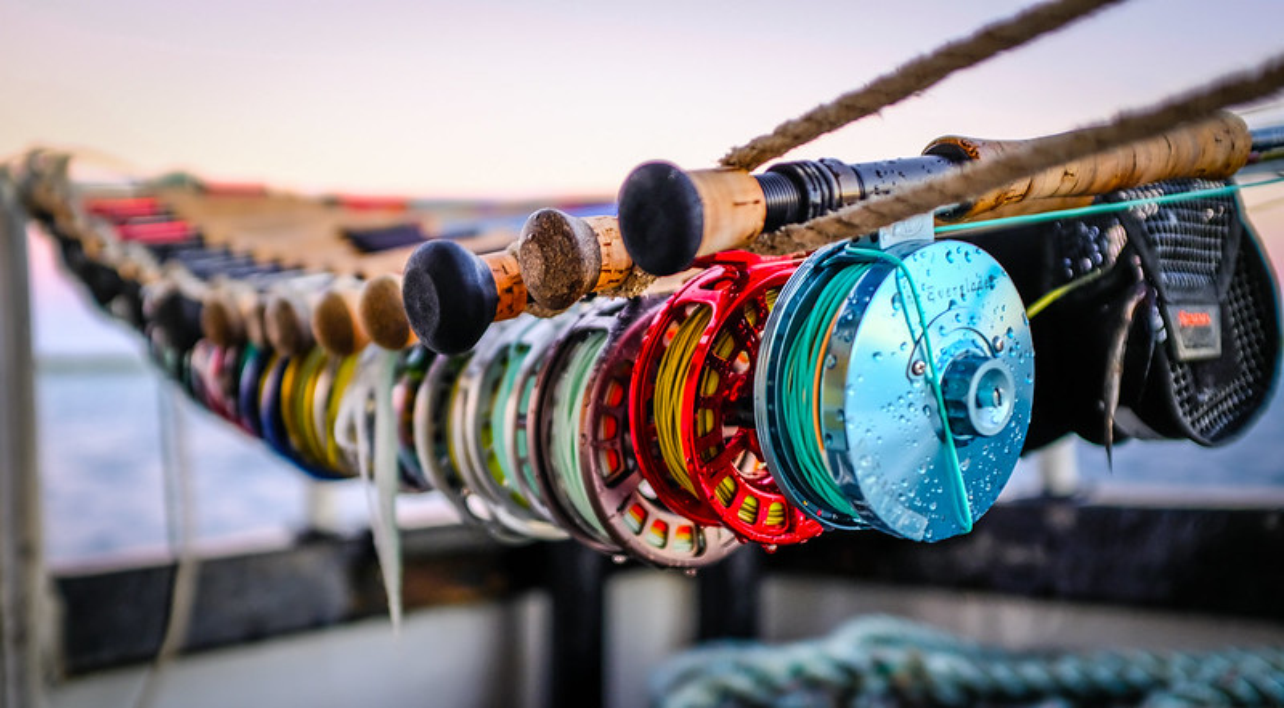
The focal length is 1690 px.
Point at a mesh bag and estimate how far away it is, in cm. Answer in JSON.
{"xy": [1146, 318], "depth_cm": 67.6}
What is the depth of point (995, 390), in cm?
59.4
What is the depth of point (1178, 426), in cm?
68.8
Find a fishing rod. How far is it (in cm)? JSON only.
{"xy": [832, 185], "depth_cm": 59.3}
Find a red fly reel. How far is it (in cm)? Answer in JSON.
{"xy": [713, 403], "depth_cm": 66.8}
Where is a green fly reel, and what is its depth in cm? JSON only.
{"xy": [896, 387], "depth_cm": 58.2}
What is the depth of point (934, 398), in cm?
59.2
